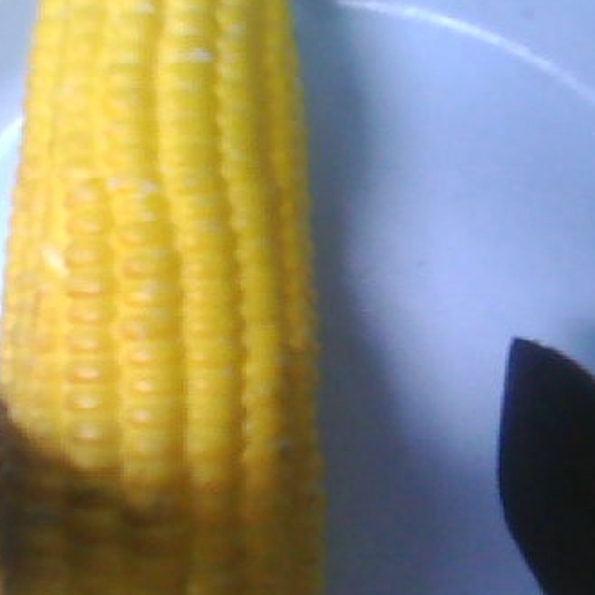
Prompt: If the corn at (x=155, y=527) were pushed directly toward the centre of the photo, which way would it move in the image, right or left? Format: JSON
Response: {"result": "right"}

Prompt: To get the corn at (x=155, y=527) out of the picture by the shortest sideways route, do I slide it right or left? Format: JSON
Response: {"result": "left"}

